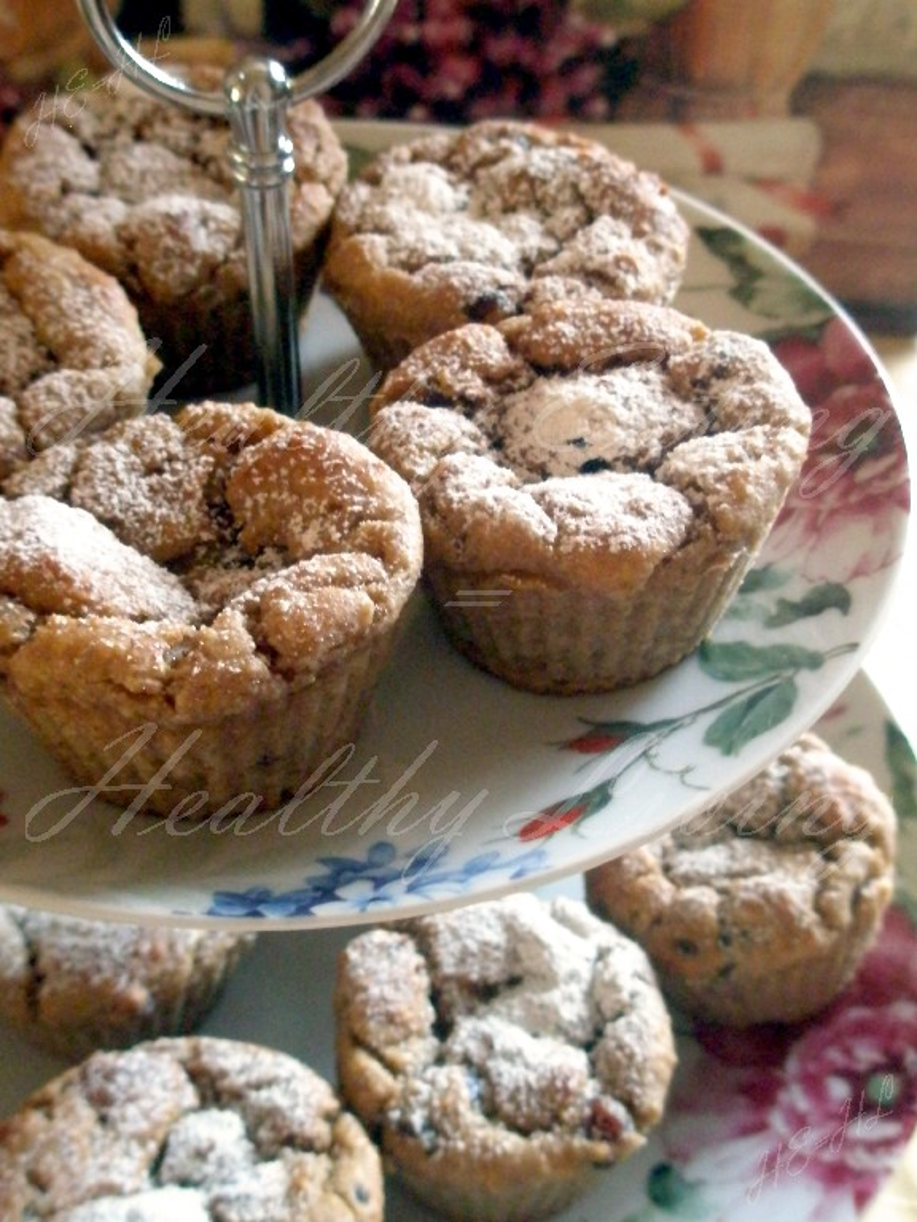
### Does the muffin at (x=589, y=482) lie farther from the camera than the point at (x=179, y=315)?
no

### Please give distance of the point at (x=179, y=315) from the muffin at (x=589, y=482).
10.7 cm

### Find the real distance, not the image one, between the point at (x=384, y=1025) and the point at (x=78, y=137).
20.4 cm

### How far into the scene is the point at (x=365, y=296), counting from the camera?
39.7 cm

